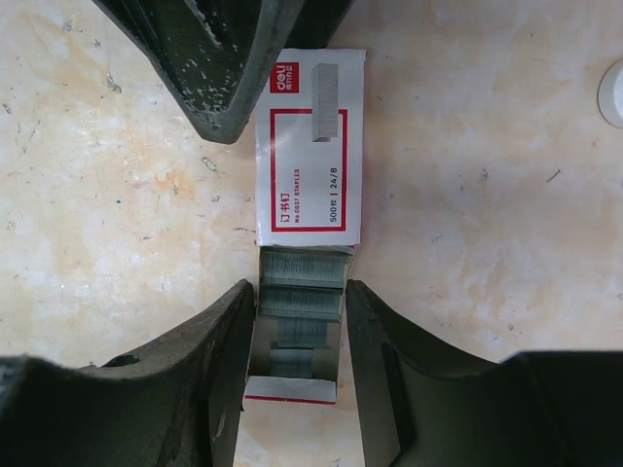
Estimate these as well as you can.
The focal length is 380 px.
How far would the fingers have to move in a straight line to touch the box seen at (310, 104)? Give it in inches. Roughly is fine.
Answer:
roughly 3 inches
